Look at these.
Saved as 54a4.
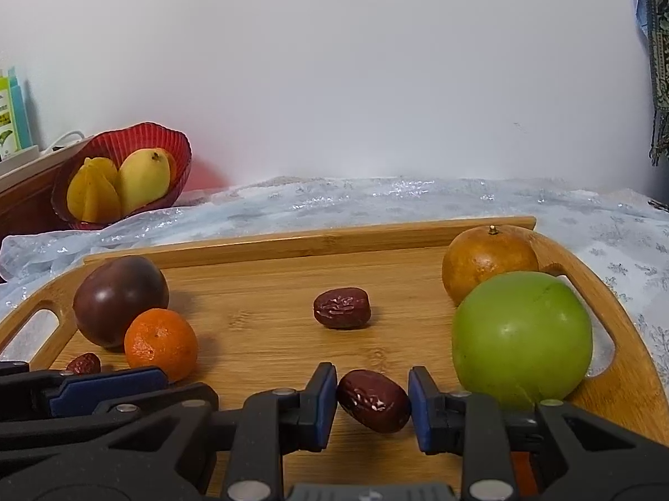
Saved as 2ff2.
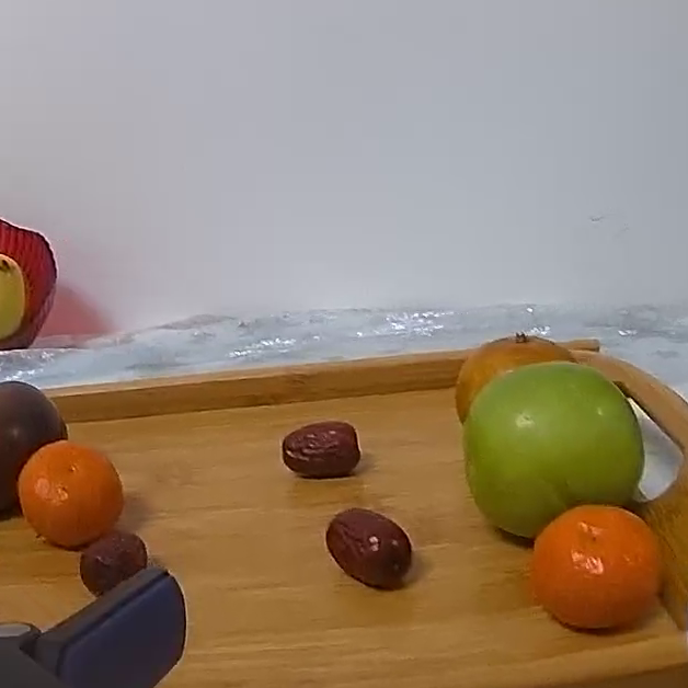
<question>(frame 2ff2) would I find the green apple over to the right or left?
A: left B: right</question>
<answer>B: right</answer>
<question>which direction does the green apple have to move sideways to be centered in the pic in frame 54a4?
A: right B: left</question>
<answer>B: left</answer>
